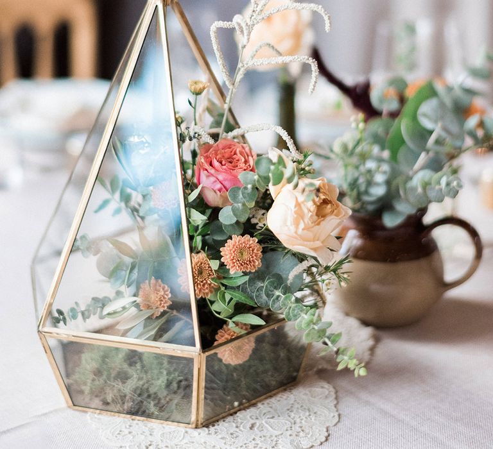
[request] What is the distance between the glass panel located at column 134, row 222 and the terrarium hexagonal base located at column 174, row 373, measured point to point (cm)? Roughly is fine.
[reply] Looks like 12 cm.
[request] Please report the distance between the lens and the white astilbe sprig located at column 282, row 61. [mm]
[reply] Roughly 631 mm from the viewpoint.
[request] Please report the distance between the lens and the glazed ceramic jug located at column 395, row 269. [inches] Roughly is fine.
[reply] I'd say 30 in.
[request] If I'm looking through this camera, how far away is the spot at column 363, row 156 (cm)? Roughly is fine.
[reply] Around 81 cm.
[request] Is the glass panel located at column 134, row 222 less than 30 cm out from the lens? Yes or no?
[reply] No.
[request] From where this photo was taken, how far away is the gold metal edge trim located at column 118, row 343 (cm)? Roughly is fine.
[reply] 64 cm from the camera.
